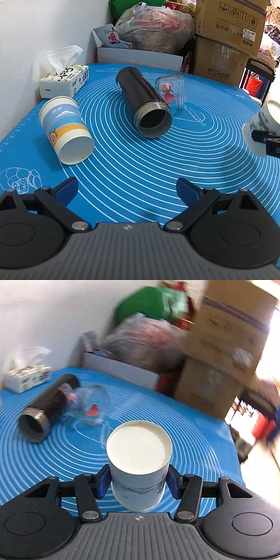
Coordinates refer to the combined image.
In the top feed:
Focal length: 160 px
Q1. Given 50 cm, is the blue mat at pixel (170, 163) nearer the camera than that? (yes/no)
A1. Yes.

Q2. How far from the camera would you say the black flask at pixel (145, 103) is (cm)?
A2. That's 23.6 cm.

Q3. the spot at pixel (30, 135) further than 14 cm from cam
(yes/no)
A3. Yes.

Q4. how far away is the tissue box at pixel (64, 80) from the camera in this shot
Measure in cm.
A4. About 30.9 cm.

